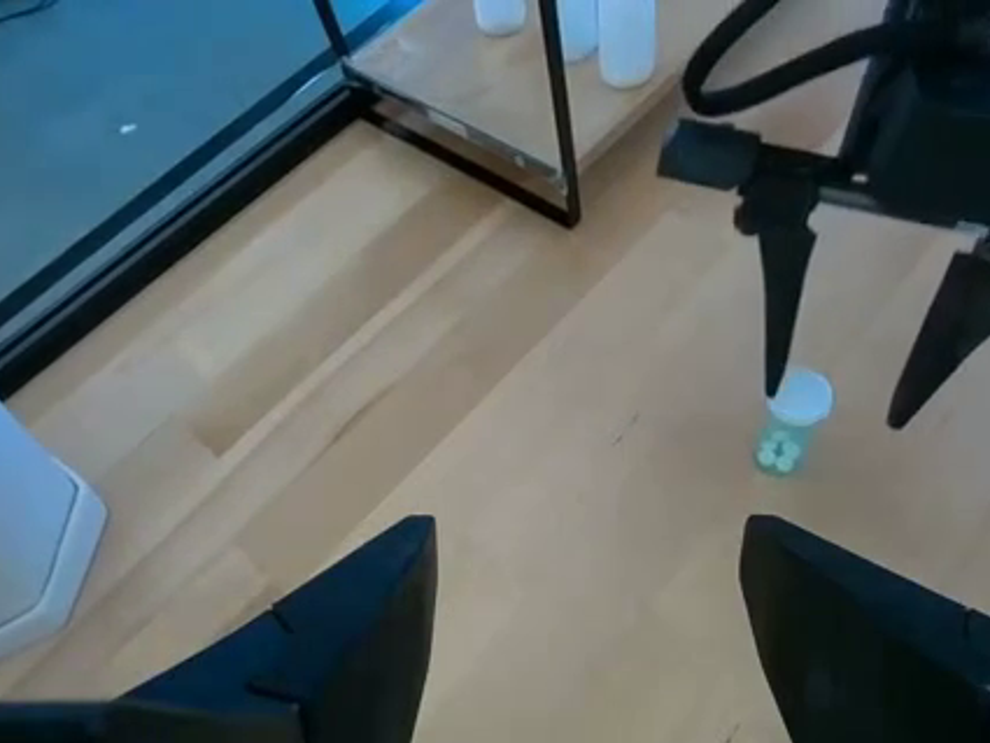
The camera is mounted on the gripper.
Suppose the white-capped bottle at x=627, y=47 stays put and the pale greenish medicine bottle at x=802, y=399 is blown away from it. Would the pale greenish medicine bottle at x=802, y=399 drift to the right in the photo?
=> yes
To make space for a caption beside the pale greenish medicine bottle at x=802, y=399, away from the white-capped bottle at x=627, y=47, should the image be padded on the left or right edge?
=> right
